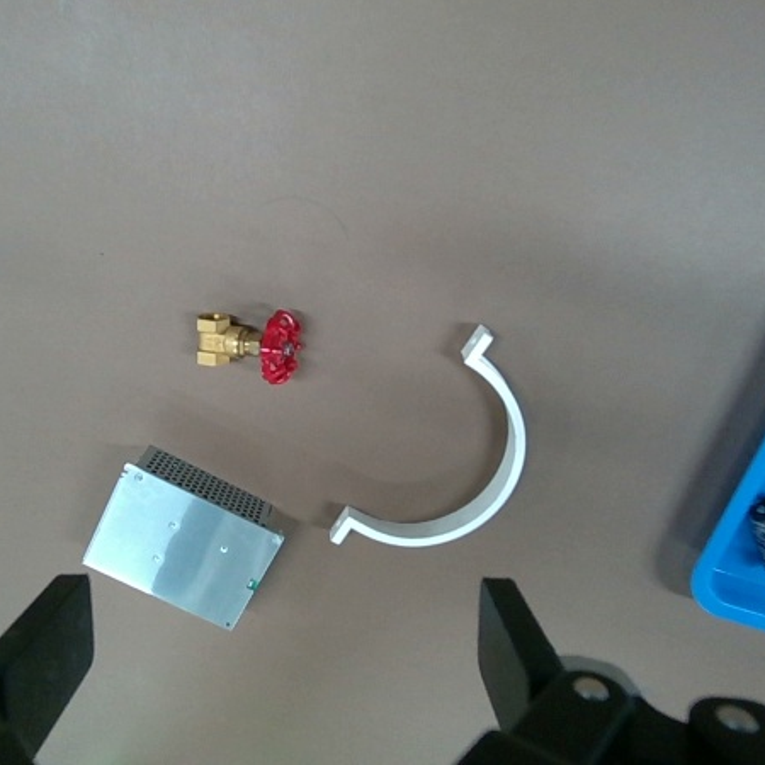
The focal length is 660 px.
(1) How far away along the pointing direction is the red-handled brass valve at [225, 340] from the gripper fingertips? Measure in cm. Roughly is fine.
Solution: 31 centimetres
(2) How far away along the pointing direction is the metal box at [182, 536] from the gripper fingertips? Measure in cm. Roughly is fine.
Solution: 32 centimetres
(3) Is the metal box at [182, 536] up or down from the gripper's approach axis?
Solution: down
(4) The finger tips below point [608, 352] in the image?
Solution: yes
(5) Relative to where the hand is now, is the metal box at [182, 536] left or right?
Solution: left
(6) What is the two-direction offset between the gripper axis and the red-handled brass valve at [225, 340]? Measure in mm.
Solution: left by 62 millimetres, up by 52 millimetres
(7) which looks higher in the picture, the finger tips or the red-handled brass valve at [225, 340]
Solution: the red-handled brass valve at [225, 340]
